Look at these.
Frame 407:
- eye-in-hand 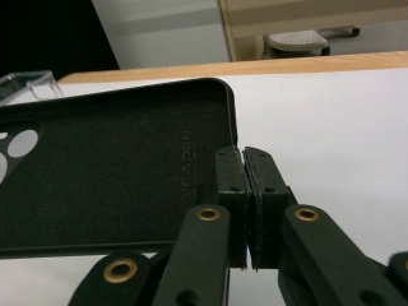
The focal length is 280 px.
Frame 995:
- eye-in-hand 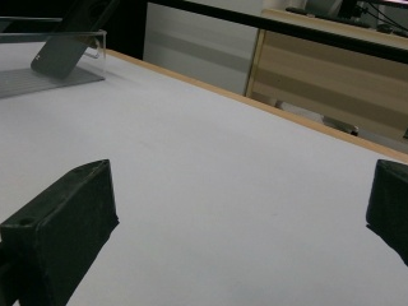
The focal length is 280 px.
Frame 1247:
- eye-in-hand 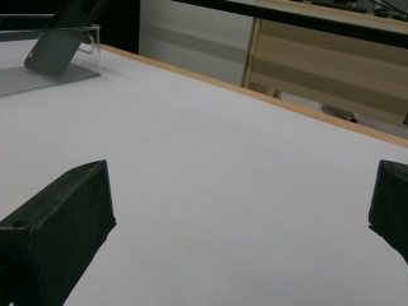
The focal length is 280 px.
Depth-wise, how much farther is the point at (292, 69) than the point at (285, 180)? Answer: 1.130 meters.
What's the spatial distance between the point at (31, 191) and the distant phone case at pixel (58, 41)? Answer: 0.243 meters.
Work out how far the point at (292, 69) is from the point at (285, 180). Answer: 1.273 meters.
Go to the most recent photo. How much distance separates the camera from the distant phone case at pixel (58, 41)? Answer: 0.369 meters.
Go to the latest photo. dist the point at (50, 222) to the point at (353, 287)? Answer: 0.181 meters.
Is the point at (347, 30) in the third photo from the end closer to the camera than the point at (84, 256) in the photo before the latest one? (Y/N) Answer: N.
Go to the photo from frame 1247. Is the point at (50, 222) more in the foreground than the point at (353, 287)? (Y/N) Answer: Y.
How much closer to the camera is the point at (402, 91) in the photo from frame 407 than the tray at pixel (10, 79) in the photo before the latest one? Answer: 0.069 meters.
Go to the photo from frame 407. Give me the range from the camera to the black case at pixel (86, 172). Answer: 0.113 meters.
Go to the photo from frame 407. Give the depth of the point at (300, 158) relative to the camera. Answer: 0.242 meters.
